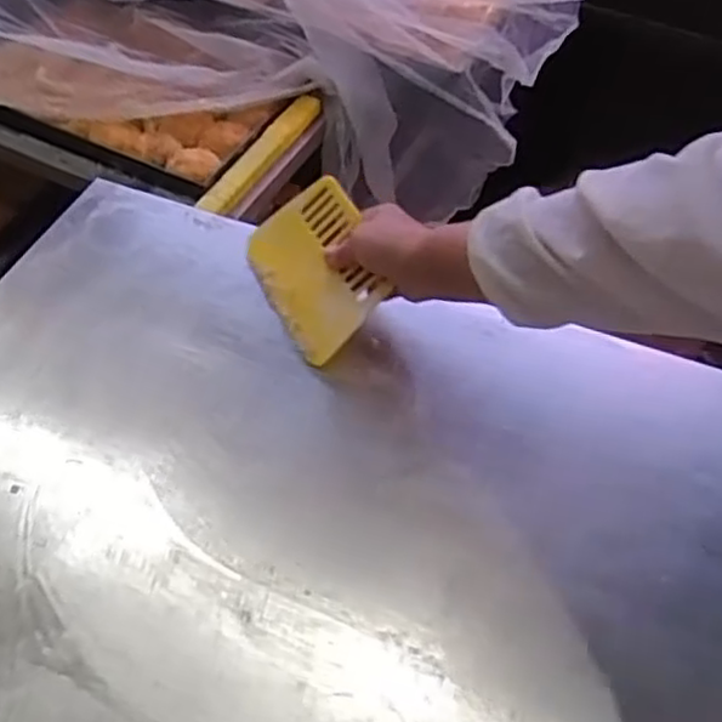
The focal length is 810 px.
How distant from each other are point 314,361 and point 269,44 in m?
0.493

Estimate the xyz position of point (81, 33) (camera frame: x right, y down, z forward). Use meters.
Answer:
(-0.378, -0.444, 1.031)

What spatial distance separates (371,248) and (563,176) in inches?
24.79

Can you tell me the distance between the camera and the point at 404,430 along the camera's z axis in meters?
0.690

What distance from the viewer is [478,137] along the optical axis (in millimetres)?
1052

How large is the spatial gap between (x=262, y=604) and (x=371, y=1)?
2.568ft

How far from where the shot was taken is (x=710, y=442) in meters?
0.694

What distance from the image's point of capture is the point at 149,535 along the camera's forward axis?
604 mm

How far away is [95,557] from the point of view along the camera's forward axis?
594mm

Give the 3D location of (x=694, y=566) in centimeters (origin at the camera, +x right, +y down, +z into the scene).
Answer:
(24.1, 14.5, 62.5)

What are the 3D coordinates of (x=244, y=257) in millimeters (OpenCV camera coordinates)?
(-118, -106, 793)

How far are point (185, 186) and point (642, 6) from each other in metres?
0.741

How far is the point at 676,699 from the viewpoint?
57.0 cm

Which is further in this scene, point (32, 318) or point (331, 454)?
point (32, 318)

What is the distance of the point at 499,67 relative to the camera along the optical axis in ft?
3.271

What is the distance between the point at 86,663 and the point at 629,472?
43.3 cm

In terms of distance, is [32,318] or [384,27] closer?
[32,318]

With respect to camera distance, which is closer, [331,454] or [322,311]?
[331,454]

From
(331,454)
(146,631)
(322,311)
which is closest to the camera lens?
(146,631)

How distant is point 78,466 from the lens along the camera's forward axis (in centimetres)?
63.5

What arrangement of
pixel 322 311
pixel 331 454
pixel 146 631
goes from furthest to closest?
pixel 322 311
pixel 331 454
pixel 146 631

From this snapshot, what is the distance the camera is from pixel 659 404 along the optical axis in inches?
28.29

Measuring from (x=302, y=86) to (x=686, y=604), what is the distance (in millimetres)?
702
